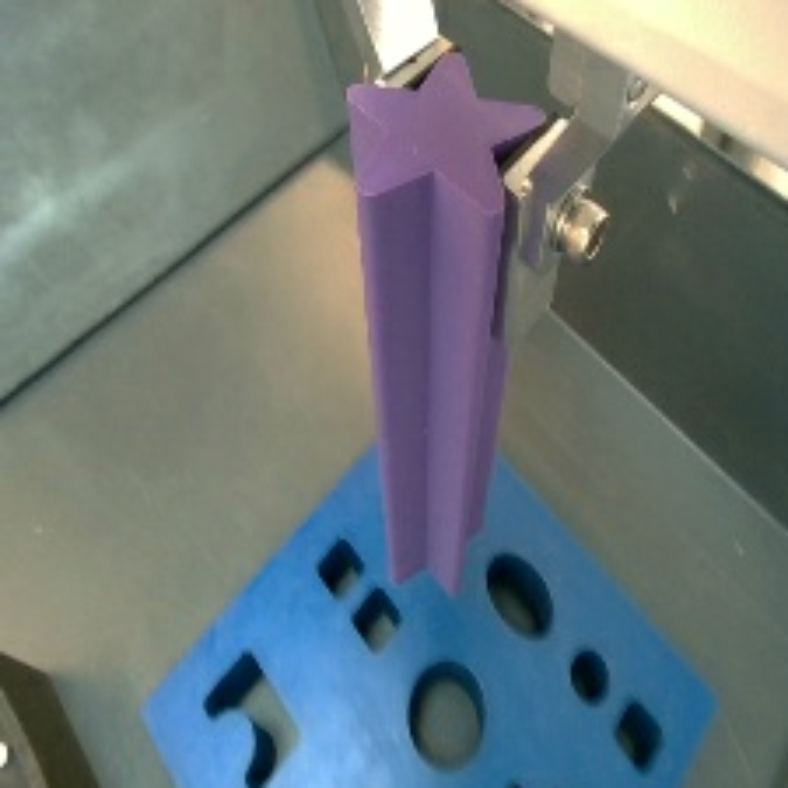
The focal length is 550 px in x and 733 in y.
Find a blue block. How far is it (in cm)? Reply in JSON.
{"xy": [590, 716], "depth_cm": 29.8}
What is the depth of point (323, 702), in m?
0.30
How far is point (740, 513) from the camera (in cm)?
40.0
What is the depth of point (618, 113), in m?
0.10
